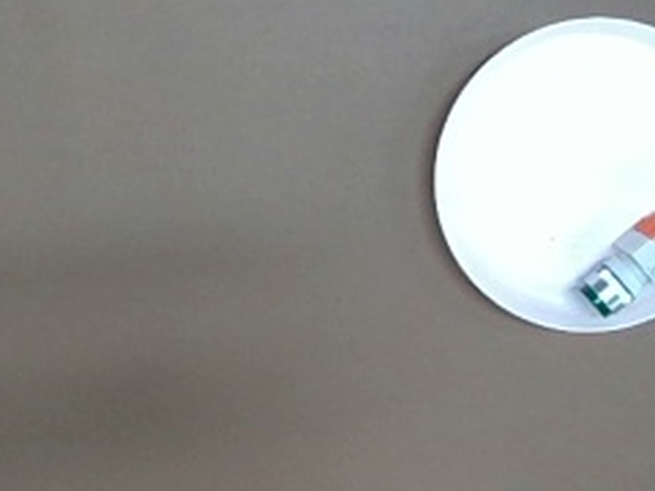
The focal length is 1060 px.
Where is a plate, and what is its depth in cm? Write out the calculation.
Pixel: (528, 162)
Endpoints: (593, 17), (593, 331)
Size in pixels = 331 - 17 = 314 px
Real size ≈ 18.6 cm
Depth = focal length * real size / size in pixels = 1060 * 18.6 / 314 = 62.8 cm
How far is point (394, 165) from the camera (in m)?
0.636
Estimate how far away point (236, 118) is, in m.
0.635
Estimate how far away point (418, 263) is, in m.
0.644
